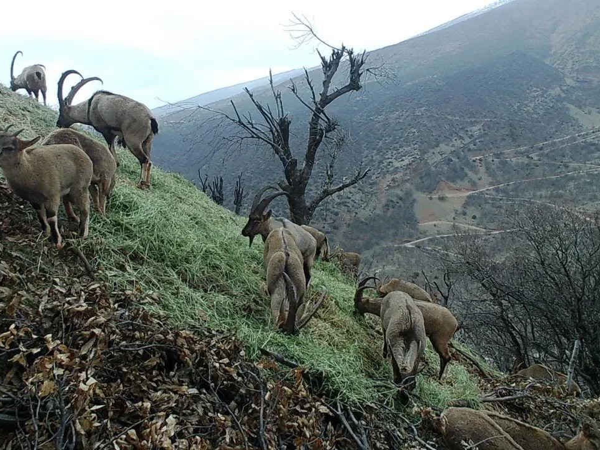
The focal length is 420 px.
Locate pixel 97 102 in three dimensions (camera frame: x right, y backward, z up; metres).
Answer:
(-3.78, -7.45, 2.29)

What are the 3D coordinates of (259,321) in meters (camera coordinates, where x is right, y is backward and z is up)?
(-0.51, -5.08, -1.18)

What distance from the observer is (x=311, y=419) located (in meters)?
3.60

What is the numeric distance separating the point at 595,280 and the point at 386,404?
12.6m

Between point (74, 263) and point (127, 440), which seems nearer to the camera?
point (127, 440)

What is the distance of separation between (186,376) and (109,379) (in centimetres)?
62

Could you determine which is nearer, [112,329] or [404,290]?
[112,329]

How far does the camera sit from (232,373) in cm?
344

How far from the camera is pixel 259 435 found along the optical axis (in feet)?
10.2

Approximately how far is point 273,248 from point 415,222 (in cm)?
3078

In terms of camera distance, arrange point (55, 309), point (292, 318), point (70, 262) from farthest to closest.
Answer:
point (292, 318)
point (70, 262)
point (55, 309)

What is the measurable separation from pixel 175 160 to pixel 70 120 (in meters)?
22.5

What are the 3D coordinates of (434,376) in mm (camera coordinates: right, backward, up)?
(2032, -6563, -2312)

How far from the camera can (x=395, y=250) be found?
101 ft

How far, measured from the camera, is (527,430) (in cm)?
495

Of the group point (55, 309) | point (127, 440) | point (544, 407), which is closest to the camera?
point (127, 440)

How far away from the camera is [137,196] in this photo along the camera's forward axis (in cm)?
598

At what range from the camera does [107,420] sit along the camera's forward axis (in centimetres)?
253

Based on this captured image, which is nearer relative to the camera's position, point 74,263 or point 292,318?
point 74,263

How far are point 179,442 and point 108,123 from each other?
6314mm

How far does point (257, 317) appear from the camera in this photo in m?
5.13

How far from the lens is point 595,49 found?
56284 millimetres

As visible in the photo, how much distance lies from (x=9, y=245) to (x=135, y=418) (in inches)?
81.7
